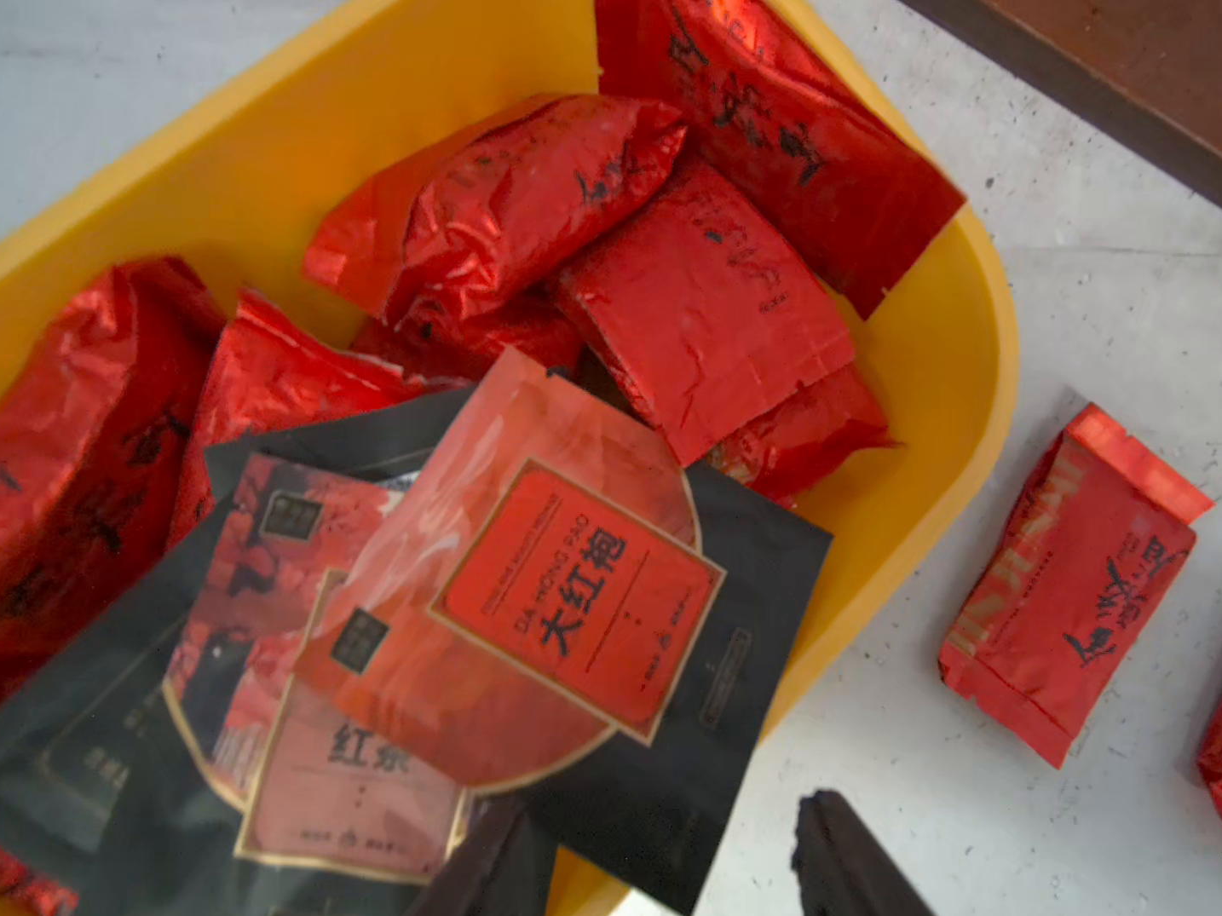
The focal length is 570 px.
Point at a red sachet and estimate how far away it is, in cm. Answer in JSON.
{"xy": [1084, 569], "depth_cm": 19.2}
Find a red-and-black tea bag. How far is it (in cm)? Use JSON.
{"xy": [851, 193], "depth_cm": 14.5}
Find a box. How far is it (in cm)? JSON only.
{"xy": [226, 189], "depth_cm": 12.1}
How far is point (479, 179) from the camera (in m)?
0.12
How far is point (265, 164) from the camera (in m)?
0.12
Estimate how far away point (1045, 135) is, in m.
0.22
